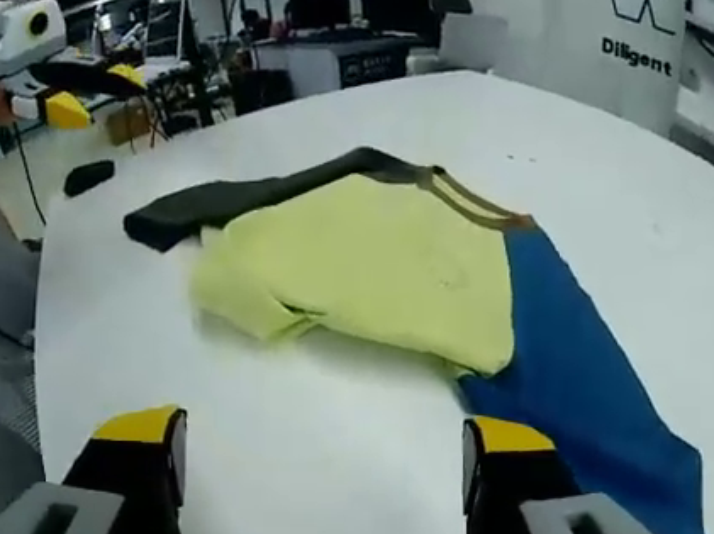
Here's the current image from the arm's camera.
Relative to the camera, the dark sleeve seen at (239, 195) sits at a depth of 0.35 metres.
Looking at the surface at (304, 529) and the surface at (245, 80), what sits nearer the lens is the surface at (304, 529).
Seen from the camera, the surface at (316, 66) lies at a depth of 2.13 metres.
Of the surface at (560, 87) and the surface at (560, 144), the shallower in depth is the surface at (560, 144).
Comparing the surface at (197, 414) with the surface at (262, 87), the object at greater depth is the surface at (262, 87).
As the crow flies, the dark sleeve seen at (239, 195) to the surface at (304, 529) is 0.31 metres.
